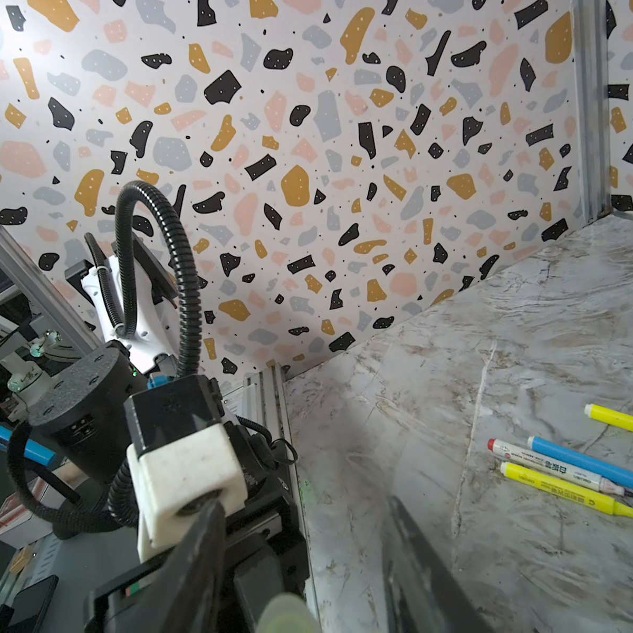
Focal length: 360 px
For the fingers to line up with the blue pen seen at (614, 473), the hand should shift 31.1 cm to the right.
The yellow pen seen at (519, 473) lies to the gripper's right.
Along the tool axis, the blue pen seen at (614, 473) sits beyond the tool tip by 18.2 cm.
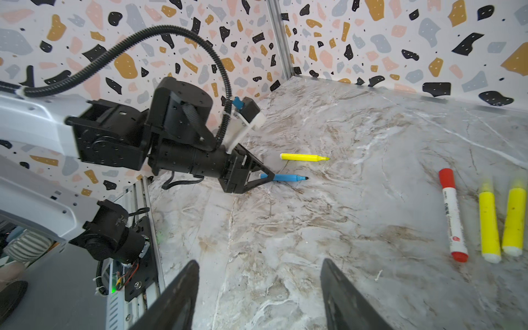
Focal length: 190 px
For the fingers to line up with the red cap seen at (446, 174), the hand should shift 31.5 cm to the right.
The blue pen seen at (292, 179) lies to the gripper's right.
Along the tool axis, the yellow pen seen at (286, 156) sits beyond the tool tip by 36.9 cm.
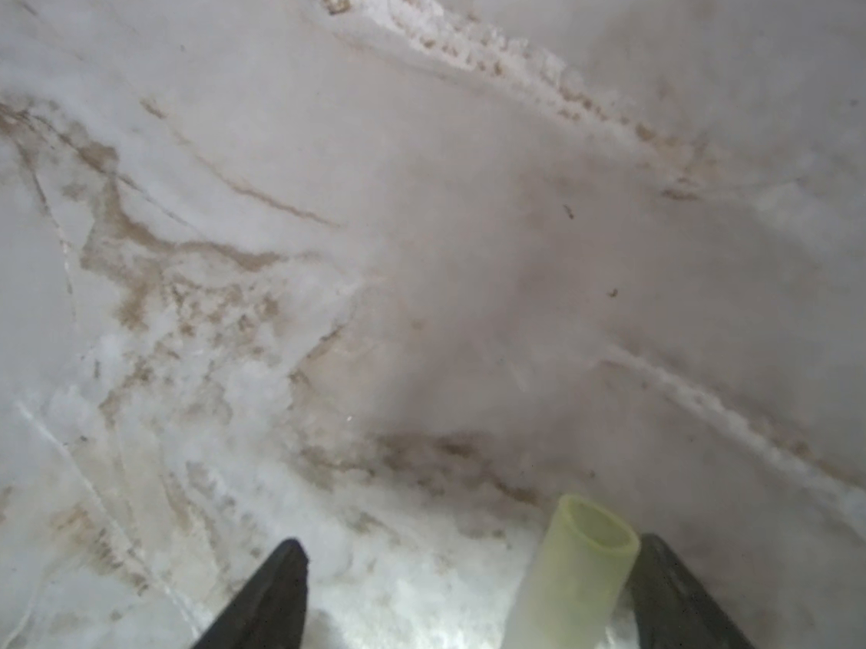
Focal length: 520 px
For the fingers to line up with the pale stubby tube cap seen at (582, 564), the hand should shift 2.1 cm to the right.
